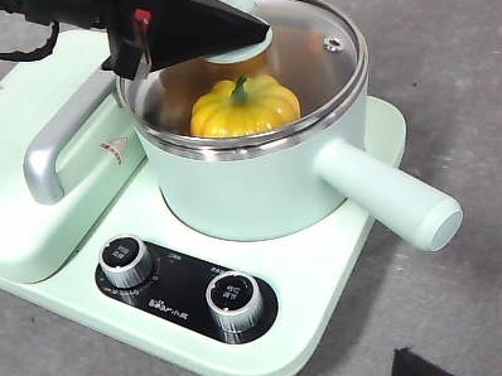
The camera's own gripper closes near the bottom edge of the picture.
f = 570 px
Q: From the wrist cam's point of view, where is the pumpkin relative to the gripper's aim, horizontally and vertically? Answer in a sentence.
A: Aligning the claw with the pumpkin in the tool frame takes 46 millimeters right and 11 millimeters up.
Q: gripper pushed 500 millimeters where it points... still short of the pumpkin?
A: No
Q: Is 400 millimeters more than the distance from the fingertips to the steamer?
A: Yes
